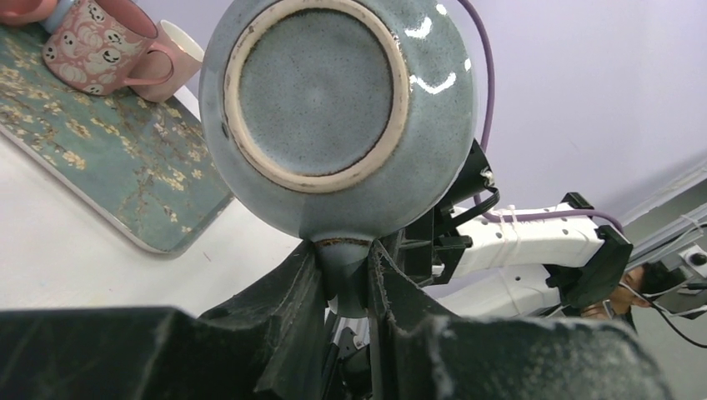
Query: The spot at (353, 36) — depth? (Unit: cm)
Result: 10.4
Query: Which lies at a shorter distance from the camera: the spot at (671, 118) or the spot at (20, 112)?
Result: spot at (20, 112)
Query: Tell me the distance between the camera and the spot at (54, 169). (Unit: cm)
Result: 37.5
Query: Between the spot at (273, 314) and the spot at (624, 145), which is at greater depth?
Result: spot at (624, 145)
